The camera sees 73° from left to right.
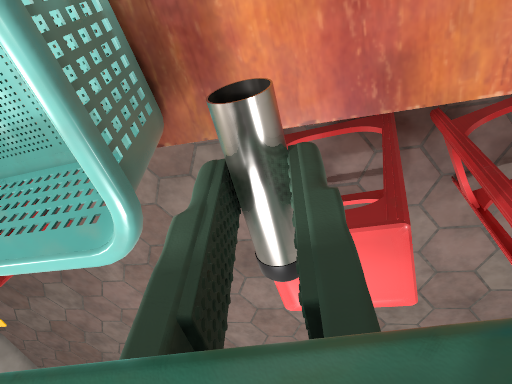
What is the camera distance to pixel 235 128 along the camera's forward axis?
108 millimetres

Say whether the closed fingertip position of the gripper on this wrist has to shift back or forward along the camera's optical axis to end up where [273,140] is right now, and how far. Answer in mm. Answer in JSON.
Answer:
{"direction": "back", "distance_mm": 32}

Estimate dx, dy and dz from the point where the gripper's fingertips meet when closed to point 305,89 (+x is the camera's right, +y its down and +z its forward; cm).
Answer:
(3.2, -5.9, 10.2)

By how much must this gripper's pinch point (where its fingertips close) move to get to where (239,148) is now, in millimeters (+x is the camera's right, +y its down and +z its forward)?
(-9, 0, -33)

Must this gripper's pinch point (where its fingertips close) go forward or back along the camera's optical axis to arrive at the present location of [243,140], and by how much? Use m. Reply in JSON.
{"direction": "back", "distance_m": 0.035}

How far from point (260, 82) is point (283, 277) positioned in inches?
3.07

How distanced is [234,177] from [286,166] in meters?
0.019

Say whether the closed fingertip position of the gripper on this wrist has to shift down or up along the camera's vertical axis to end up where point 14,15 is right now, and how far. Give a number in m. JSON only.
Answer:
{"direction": "up", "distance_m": 0.055}

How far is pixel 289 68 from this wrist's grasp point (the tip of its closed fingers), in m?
0.122

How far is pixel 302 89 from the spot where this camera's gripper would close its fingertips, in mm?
123

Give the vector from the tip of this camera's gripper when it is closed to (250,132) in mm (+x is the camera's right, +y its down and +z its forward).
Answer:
(-5, -4, -37)

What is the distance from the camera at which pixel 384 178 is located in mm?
682

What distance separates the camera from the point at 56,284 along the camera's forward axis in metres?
1.791

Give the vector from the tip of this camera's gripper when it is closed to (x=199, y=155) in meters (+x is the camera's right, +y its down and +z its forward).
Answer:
(-0.194, -0.109, 1.019)

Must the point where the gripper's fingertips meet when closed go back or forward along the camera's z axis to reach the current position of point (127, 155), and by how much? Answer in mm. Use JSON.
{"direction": "forward", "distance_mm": 69}

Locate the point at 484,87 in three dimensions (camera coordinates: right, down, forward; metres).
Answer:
(0.150, -0.069, 0.226)

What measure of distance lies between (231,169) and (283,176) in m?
0.018

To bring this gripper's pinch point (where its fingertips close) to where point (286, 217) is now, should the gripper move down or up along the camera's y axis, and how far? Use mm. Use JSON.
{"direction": "down", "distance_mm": 24}

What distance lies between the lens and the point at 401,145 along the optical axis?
1018 millimetres

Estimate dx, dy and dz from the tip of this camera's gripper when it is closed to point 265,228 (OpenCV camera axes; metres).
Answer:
(0.000, 0.028, -0.015)
